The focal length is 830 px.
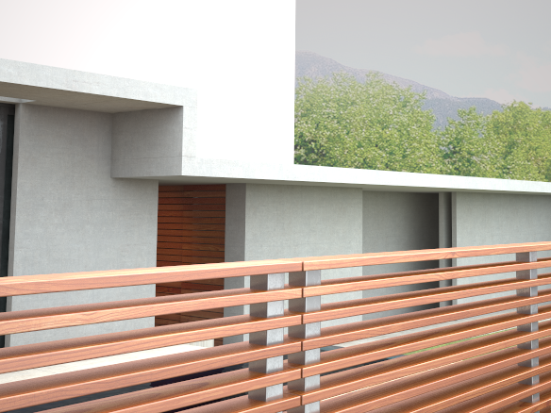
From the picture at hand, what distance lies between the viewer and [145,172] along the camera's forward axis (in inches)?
456

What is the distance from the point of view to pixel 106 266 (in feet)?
39.7

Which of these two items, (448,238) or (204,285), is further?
(448,238)

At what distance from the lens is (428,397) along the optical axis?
349 centimetres

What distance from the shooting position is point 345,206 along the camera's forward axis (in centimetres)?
1618

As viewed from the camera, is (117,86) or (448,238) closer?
(117,86)

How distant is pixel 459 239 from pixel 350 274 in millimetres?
4299

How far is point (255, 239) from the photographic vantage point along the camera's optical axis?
14.3 m

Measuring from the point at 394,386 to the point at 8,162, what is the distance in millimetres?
8912

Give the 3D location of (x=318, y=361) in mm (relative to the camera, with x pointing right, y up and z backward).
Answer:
(148, -521, -2875)

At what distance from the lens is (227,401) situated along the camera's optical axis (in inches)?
106

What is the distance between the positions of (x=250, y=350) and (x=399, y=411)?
92 cm

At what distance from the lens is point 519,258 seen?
415 cm

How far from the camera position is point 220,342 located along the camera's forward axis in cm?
1484

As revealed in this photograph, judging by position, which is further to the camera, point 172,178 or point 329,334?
point 172,178

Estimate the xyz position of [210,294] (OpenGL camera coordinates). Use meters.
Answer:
(-0.19, -0.26, -2.56)

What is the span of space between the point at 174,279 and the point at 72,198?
962 cm

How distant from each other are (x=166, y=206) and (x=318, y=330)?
1328 cm

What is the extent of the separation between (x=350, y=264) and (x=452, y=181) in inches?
541

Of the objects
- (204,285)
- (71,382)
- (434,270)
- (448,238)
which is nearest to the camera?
(71,382)

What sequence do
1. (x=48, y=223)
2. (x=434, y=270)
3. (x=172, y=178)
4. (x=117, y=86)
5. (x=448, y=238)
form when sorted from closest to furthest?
1. (x=434, y=270)
2. (x=117, y=86)
3. (x=48, y=223)
4. (x=172, y=178)
5. (x=448, y=238)

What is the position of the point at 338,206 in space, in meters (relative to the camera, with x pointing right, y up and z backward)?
(1.20, 0.01, -16.00)

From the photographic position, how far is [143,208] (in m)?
12.6
